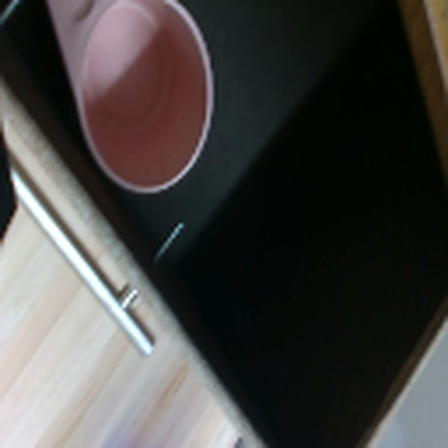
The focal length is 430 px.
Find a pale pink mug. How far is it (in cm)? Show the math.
Pixel: (145, 92)
Edges: (79, 102), (207, 67)
Span in the image = sqrt((207 - 79)^2 + (102 - 67)^2) = 133 px
Actual span ≈ 8.0 cm
Distance from the camera = focal length * actual span / span in the image = 430 * 8.0 / 133 = 25.9 cm
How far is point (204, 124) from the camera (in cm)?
27.0
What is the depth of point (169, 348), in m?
0.324
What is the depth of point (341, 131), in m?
0.366
